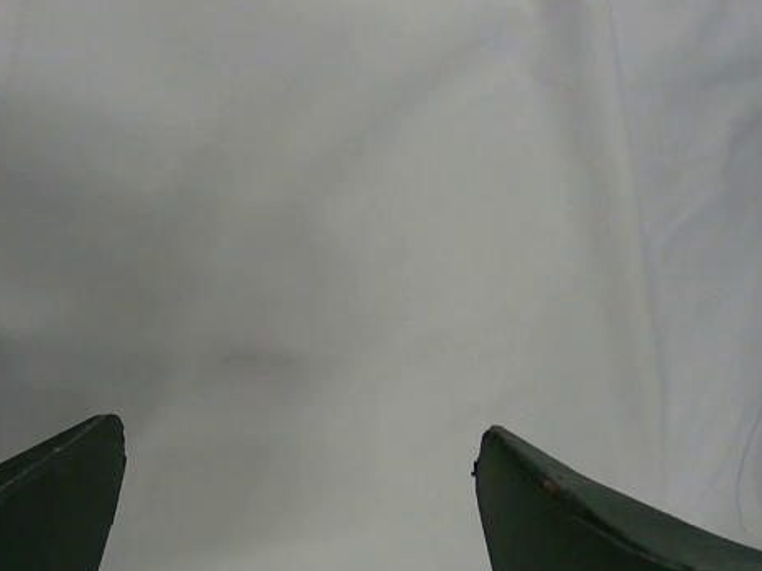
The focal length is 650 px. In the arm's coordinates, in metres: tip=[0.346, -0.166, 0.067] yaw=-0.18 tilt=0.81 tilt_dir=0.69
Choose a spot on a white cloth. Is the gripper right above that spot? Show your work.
White cloth: pixel (325, 221)
Spot straight below the gripper: (207, 377)
Gap right in the image ≈ 0.039 m
Gap up in the image ≈ 0.043 m
Image right, in the arm's axes = (cos(yaw), sin(yaw)) = (cos(-0.18), sin(-0.18)) = (0.984, -0.179)
Image up, in the arm's axes = (-sin(yaw), cos(yaw)) = (0.179, 0.984)
Move = gap right · image right + gap up · image up = 0.039 · (0.984, -0.179) + 0.043 · (0.179, 0.984) = (0.046, 0.035) m
New position = tip + move = (0.346, -0.166) + (0.046, 0.035) = (0.392, -0.131) m
Distance to move = √(0.046² + 0.035²) = 0.058 m
Lined up (within 0.02 m)? 0.058 ≥ 0.02, so no
